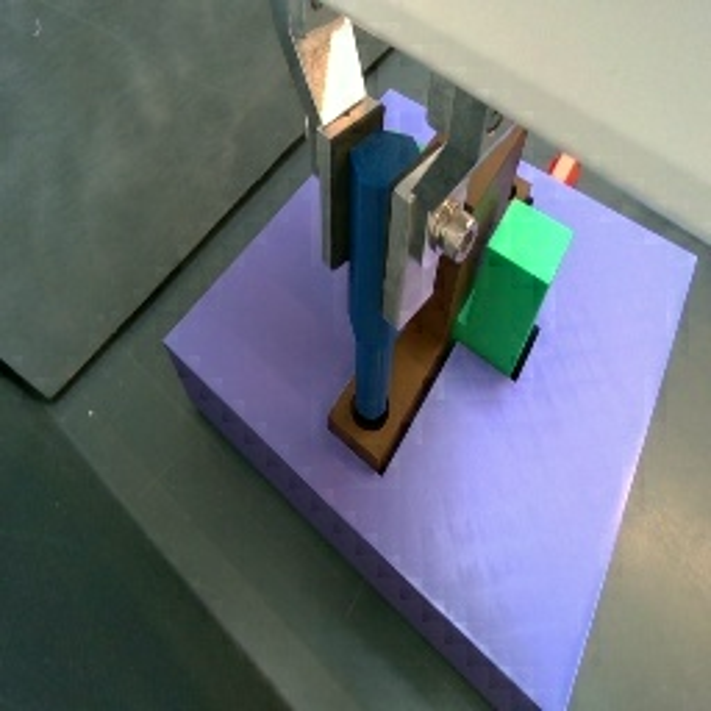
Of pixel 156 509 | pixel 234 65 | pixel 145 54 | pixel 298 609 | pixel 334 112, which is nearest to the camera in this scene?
pixel 334 112

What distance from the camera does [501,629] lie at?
17.9 cm

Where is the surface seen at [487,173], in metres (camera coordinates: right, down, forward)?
(0.058, -0.057, 0.178)

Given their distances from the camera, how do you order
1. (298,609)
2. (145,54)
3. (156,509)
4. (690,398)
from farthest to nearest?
(145,54)
(690,398)
(156,509)
(298,609)

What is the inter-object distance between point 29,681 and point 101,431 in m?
0.177

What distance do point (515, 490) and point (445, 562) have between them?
0.043m

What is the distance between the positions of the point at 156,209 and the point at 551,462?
0.291 m

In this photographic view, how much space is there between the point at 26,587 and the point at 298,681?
0.421 ft

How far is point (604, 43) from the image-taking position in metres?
0.058

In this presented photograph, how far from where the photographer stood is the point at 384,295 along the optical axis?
14.0 cm

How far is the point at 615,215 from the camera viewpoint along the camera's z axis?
28.3 centimetres

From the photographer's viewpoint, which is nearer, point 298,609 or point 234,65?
point 298,609

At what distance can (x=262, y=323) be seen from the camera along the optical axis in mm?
246

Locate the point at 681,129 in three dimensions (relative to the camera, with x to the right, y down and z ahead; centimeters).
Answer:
(4.3, -2.2, 5.5)

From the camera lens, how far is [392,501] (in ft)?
0.665

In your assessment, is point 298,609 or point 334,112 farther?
point 298,609

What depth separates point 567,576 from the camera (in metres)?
0.187

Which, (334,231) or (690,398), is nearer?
(334,231)

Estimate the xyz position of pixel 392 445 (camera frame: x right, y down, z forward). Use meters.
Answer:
(0.023, 0.033, 0.220)

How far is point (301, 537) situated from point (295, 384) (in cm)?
7.0

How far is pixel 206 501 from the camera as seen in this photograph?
0.849ft

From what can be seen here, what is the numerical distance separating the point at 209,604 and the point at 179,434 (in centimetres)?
8.3

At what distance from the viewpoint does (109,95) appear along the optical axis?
0.987 ft
